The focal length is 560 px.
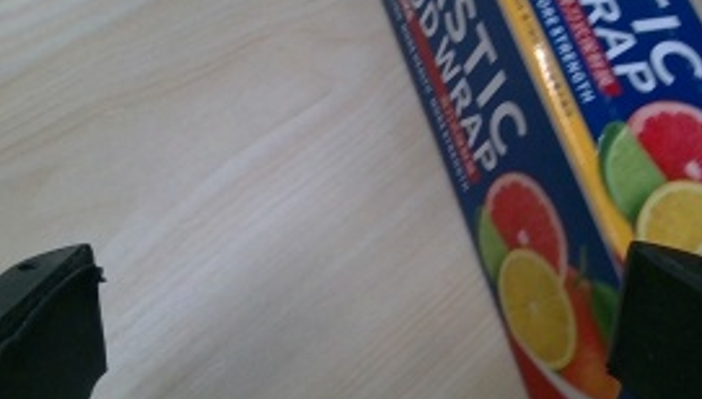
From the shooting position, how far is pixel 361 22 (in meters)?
0.192

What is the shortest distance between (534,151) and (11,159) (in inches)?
5.37

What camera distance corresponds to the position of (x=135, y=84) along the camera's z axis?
164 millimetres

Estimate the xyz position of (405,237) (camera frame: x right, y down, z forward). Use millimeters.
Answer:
(15, 11, 166)

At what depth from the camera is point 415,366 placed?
15.2 centimetres

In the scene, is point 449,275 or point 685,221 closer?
point 685,221

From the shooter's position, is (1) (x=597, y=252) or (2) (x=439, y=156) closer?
(1) (x=597, y=252)

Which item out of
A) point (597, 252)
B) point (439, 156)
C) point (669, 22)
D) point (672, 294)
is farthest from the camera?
point (439, 156)

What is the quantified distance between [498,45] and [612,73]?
0.086 ft

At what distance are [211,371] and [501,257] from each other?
83 millimetres

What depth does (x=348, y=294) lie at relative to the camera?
155mm

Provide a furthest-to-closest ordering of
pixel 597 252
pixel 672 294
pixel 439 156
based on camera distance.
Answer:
pixel 439 156 → pixel 597 252 → pixel 672 294

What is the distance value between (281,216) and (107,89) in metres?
0.064

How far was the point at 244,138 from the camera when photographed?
16.6cm

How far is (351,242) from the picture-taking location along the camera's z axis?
0.161 meters

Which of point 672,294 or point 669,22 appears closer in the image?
point 672,294

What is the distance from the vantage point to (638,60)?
137mm

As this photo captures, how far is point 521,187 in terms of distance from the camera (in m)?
0.142

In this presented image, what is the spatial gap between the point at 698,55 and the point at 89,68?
0.530ft

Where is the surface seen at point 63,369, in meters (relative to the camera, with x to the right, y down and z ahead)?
(-0.041, 0.024, 0.076)

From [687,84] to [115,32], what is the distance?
155 millimetres

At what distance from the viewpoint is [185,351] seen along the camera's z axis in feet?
0.456

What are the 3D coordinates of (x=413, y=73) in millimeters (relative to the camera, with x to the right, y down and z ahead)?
(19, -40, 183)
